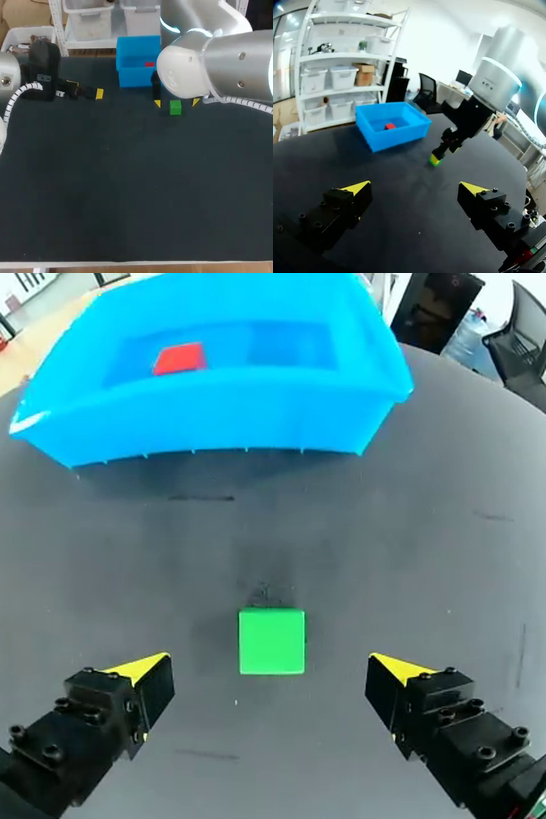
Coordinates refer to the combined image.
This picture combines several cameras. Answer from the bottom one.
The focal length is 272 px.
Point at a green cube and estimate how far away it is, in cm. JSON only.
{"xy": [273, 643], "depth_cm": 11.6}
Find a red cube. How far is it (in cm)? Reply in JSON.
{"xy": [179, 358], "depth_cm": 13.0}
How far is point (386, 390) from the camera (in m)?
0.09
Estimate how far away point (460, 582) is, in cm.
15.1
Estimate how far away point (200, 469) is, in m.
0.15
